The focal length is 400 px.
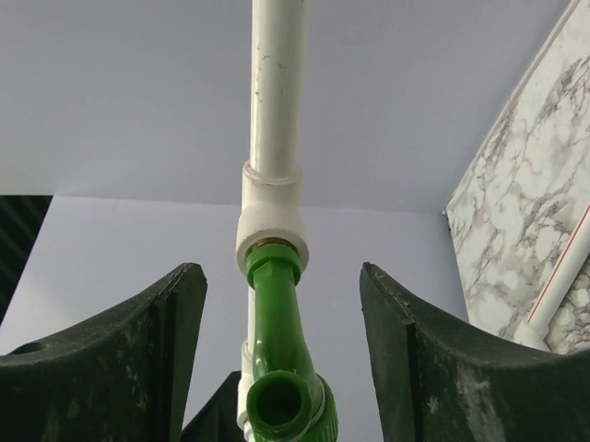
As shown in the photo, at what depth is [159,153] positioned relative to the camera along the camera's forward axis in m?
0.804

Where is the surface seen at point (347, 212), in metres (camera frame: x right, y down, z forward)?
(0.125, -0.021, 0.966)

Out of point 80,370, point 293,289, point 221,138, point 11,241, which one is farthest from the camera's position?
point 11,241

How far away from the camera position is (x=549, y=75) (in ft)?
1.884

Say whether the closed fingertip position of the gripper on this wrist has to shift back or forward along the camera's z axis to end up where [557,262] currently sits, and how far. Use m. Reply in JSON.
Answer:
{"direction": "forward", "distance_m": 0.340}

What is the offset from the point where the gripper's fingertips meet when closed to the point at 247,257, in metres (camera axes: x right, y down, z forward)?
(-0.018, -0.002, 0.045)

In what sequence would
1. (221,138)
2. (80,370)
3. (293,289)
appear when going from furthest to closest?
(221,138) → (293,289) → (80,370)

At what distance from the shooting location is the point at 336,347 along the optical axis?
77.6cm

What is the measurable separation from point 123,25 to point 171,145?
25.2cm

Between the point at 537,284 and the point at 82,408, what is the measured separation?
2.081 ft

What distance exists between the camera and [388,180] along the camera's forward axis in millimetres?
876

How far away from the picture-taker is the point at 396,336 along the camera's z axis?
9.6 centimetres

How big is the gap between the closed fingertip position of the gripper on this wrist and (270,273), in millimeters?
32

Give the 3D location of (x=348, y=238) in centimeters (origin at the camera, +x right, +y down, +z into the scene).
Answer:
(12.2, 4.0, 92.3)

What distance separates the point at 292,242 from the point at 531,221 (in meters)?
0.531

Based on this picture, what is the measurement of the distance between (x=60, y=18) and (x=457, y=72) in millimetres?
603

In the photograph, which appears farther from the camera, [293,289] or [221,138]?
[221,138]

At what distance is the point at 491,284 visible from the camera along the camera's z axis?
0.692 m

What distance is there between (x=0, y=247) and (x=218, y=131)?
245.9 cm

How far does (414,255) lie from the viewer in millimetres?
907

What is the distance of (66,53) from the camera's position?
2.016ft

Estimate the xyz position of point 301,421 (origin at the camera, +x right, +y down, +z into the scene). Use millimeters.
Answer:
(2, 59, 117)

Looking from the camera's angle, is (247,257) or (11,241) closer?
(247,257)

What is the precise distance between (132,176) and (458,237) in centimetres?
71.0

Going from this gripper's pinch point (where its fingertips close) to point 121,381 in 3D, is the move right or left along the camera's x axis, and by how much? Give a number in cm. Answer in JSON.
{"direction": "left", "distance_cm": 3.0}

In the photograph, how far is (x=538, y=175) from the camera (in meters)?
0.583

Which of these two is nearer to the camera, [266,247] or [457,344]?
[457,344]
